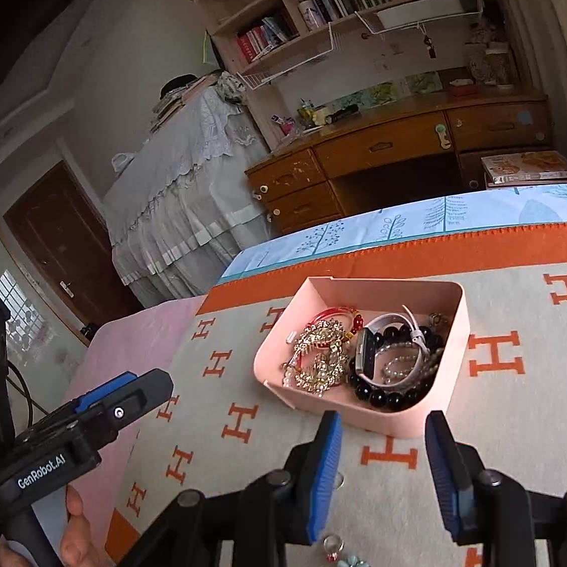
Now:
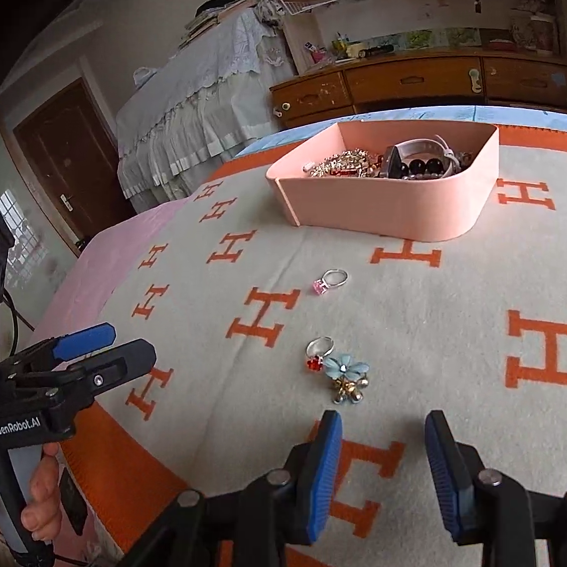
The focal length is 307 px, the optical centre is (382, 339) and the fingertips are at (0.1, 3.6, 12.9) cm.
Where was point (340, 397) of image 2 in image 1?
out of view
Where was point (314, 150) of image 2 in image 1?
[292, 319]
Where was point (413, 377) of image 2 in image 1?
out of view
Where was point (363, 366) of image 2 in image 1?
[366, 565]
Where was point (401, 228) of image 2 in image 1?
[382, 431]
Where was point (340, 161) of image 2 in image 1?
[318, 333]
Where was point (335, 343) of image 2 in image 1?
[343, 541]
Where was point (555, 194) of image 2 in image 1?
[526, 347]
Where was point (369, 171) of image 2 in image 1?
[346, 345]
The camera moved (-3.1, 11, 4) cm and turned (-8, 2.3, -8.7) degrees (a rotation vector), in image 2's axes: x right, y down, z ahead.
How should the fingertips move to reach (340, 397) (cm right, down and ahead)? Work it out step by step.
In image 1: out of view, so can't triangulate
Depth ≈ 14.3 cm
Right of the camera = (x - centre x) * depth / focal length = (340 - 382) * 14.3 / 307 = -2.0 cm
Down from the camera = (y - centre y) * depth / focal length = (397 - 339) * 14.3 / 307 = 2.7 cm
Offset = (right, down, depth) - fingertips = (-2.0, 2.7, 14.3) - (0.1, 3.6, 12.9) = (-2.1, -0.9, 1.4) cm
Between the fingers? no
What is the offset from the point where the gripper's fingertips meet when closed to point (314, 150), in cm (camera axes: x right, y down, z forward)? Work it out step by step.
In image 1: (292, 319)
Lens distortion: too large to triangulate
Depth ≈ 26.0 cm
Right of the camera ≈ -6.8 cm
Down from the camera ≈ -18.9 cm
Offset = (right, down, depth) - fingertips = (-6.8, -18.9, 26.0) - (0.1, 3.6, 12.9) = (-6.9, -22.5, 13.1) cm
Between the fingers? no
